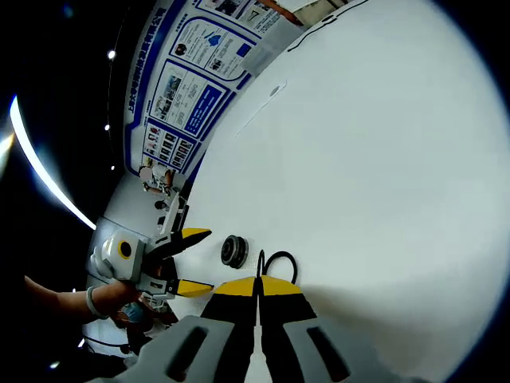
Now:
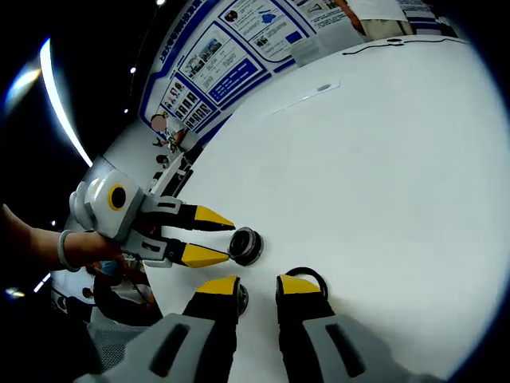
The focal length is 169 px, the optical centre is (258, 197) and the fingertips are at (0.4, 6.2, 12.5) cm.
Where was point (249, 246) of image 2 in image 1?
[234, 250]
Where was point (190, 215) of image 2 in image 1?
[179, 237]
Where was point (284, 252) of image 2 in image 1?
[264, 245]
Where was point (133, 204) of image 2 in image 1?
[138, 251]
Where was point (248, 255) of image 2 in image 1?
[236, 257]
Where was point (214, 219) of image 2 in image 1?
[195, 232]
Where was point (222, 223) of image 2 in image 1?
[201, 231]
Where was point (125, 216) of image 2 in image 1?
[134, 261]
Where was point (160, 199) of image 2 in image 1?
[157, 238]
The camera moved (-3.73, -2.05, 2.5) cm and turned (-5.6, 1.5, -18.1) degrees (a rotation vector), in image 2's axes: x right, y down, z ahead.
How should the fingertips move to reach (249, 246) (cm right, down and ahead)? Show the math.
Match in image 1: (234, 250)
Lens distortion: small
Without the rotation = (234, 250) rotated by (5.6, -1.5, 18.1) degrees = (218, 222)
Shift in x = 218 - 249 = -31 px
Pixels from centre = 218 - 258 = -40 px
Depth = (focal length * move right - pixels from centre * move ahead) / shift = (169 * (-3.73) - (-40) * 2.5) / (-31) = (-630.37 - (-100)) / (-31) = -530.37 / (-31) = 17.1 cm
Right of the camera = (x - centre x) * depth / focal length = (249 - 258) * 17.1 / 169 = -0.9 cm
Down from the camera = (y - centre y) * depth / focal length = (246 - 197) * 17.1 / 169 = 5.0 cm
From the fingertips = (right, down, depth) - fingertips = (-0.9, 5.0, 17.1) - (0.4, 6.2, 12.5) = (-1.3, -1.2, 4.6) cm
Between the fingers? no
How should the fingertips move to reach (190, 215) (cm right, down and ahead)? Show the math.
Match in image 1: (179, 237)
Lens distortion: too large to triangulate
Estimated depth ≈ 18.1 cm
Right of the camera ≈ -7.7 cm
Down from the camera ≈ 2.0 cm
From the fingertips = (right, down, depth) - fingertips = (-7.7, 2.0, 18.1) - (0.4, 6.2, 12.5) = (-8.1, -4.2, 5.6) cm
Between the fingers? no
